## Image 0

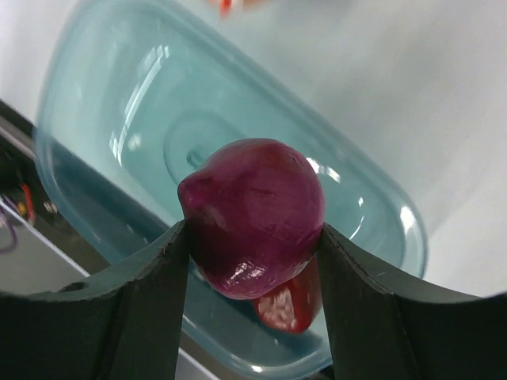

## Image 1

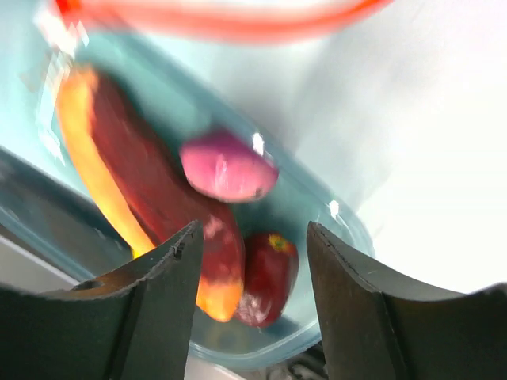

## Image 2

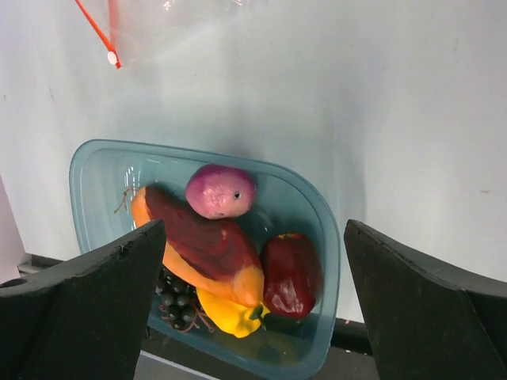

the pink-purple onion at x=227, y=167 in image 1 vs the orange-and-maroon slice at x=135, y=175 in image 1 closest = the pink-purple onion
